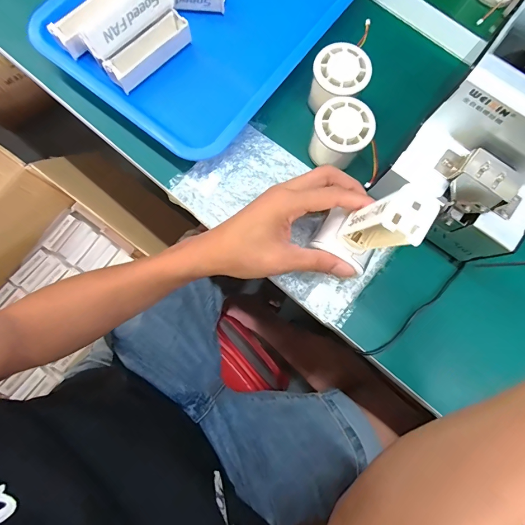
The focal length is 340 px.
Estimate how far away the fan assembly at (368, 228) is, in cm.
26.5
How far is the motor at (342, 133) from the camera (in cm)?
35.0
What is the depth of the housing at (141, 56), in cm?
37.3
